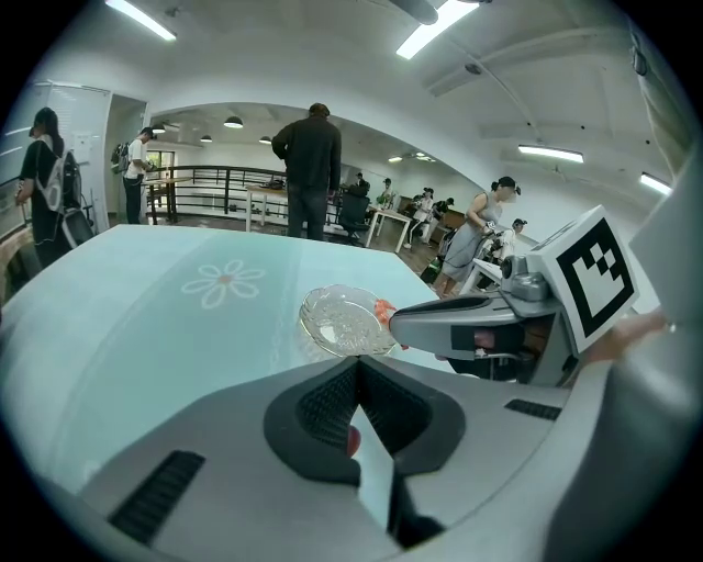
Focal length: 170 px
Q: Give me the range from the camera to the spot at (317, 239). [meters]
A: 1.86 m
Q: Give me the range from the camera to the spot at (456, 155). [meters]
A: 2.77 m
Q: Give me the range from the camera to the spot at (235, 211). [meters]
A: 2.78 m
Q: Give me the range from the camera to the spot at (363, 213). [meters]
A: 2.75 m
